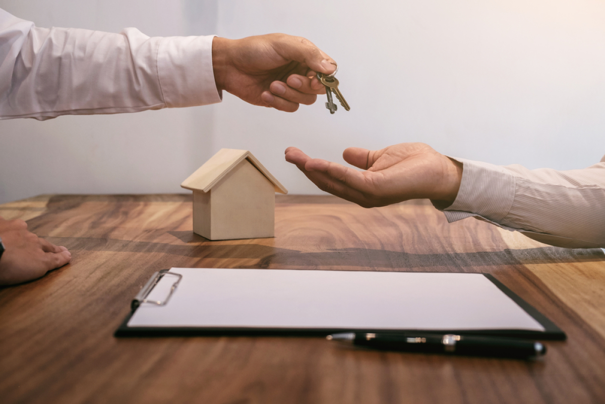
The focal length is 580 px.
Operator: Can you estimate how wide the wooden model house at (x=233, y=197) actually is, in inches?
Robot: 4.1 inches
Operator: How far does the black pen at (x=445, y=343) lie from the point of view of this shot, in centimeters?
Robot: 35.6 centimeters
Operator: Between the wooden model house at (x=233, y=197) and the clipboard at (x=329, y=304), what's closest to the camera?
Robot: the clipboard
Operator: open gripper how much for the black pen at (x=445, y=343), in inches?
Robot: 0.4 inches
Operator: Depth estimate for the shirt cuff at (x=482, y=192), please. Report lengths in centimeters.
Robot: 60.4 centimeters
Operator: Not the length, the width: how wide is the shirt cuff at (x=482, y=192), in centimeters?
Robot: 7.5 centimeters
